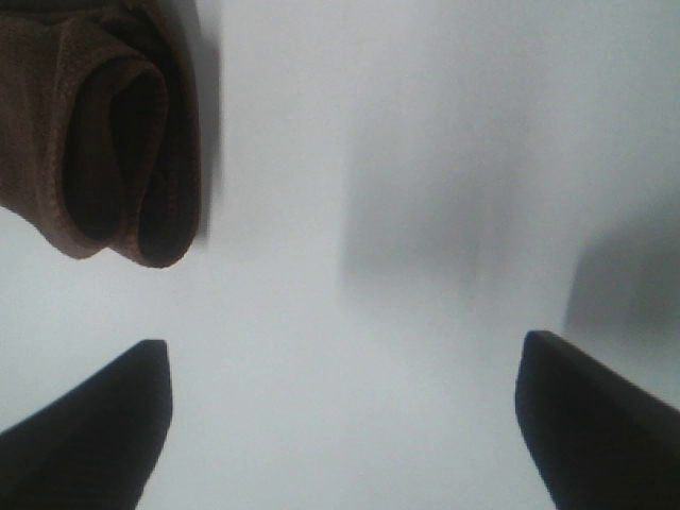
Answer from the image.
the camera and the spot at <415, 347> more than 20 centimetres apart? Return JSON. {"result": false}
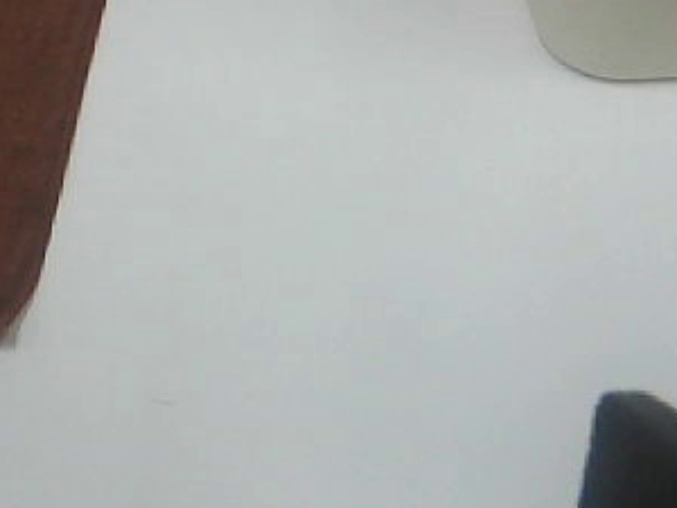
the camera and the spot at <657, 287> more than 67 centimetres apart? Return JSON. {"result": false}
